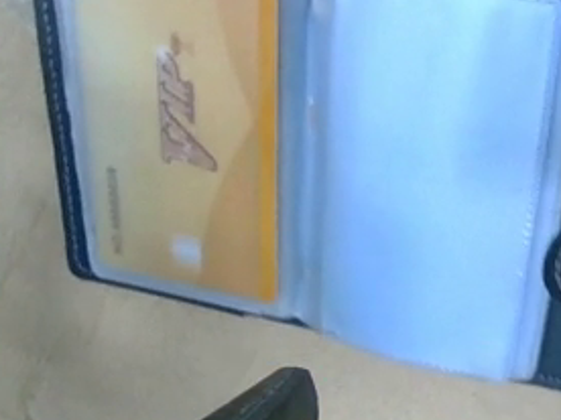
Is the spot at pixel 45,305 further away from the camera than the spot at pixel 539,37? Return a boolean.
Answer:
True
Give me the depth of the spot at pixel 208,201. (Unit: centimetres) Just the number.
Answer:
24.4
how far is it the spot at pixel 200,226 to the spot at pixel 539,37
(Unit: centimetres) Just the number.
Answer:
10.6
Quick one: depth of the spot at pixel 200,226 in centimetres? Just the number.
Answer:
24.8
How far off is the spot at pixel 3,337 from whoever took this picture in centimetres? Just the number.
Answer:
31.5
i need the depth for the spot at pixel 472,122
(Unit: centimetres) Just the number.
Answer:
19.9
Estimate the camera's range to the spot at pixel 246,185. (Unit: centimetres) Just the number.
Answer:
23.7
